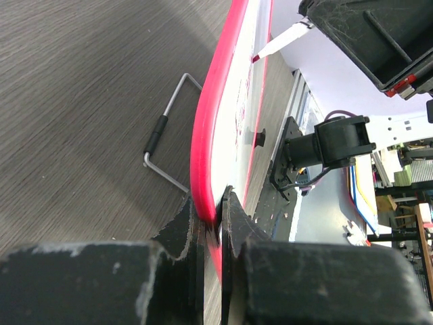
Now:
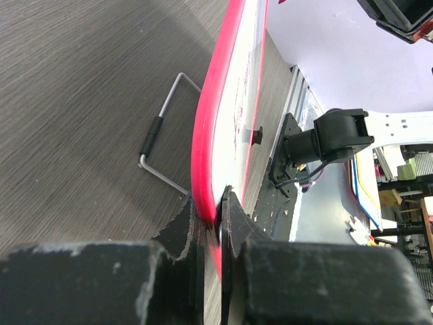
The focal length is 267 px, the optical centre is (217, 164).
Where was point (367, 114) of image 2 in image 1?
[367, 120]
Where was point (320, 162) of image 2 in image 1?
[321, 168]
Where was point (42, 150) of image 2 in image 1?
[49, 147]
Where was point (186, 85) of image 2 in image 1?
[191, 86]
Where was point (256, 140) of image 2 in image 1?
[259, 142]
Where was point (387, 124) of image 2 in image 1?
[389, 128]
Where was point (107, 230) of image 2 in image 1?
[111, 228]
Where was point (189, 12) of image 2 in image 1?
[195, 13]
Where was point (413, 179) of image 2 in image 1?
[408, 185]
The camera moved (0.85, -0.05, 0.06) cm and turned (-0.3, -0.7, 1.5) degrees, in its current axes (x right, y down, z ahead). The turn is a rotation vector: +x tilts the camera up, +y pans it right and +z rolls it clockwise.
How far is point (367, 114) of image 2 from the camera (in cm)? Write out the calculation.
In image 1: (367, 120)
Lens distortion: small
Corrected for the turn = (367, 120) rotated by (0.3, 0.7, -1.5) degrees = (370, 114)
Disparity in x = 370 − 367 = 3 px, too small to triangulate
Estimated depth ≈ 44.7 cm
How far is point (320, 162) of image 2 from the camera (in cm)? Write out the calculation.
In image 1: (321, 168)
Lens distortion: small
Corrected for the turn = (321, 168) rotated by (0.3, 0.7, -1.5) degrees = (325, 164)
Disparity in x = 325 − 320 = 5 px, too small to triangulate
Estimated depth ≈ 67.8 cm
